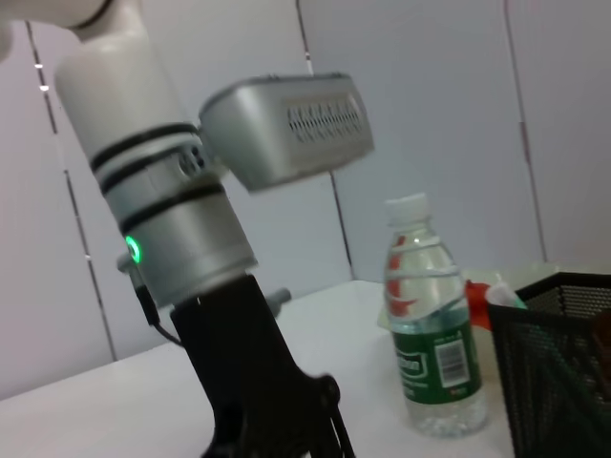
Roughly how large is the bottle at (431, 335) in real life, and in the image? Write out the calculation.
True span: about 17.7 cm
Edge pixels: (408, 196), (448, 436)
Span in pixels = sqrt((448 - 408)^2 + (436 - 196)^2) = 243 px
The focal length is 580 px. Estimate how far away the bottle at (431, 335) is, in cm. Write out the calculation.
Depth = focal length * true span / span in pixels = 580 * 17.7 / 243 = 42.2 cm
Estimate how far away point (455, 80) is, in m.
0.698
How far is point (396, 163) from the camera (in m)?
0.831
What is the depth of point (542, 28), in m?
0.583
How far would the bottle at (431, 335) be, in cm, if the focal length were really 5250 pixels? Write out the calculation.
Depth = focal length * true span / span in pixels = 5250 * 17.7 / 243 = 382.4 cm
